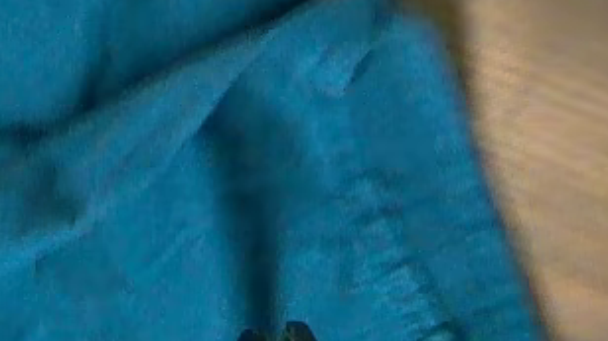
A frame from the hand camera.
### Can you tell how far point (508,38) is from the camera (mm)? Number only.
223

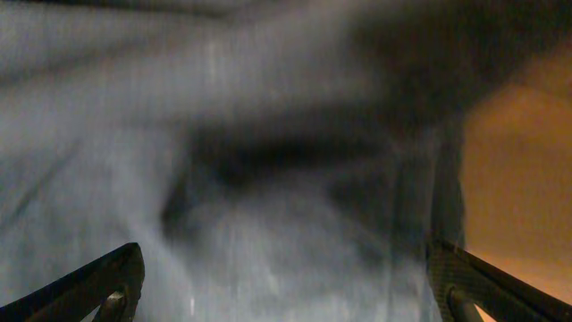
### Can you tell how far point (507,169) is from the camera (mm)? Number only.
100

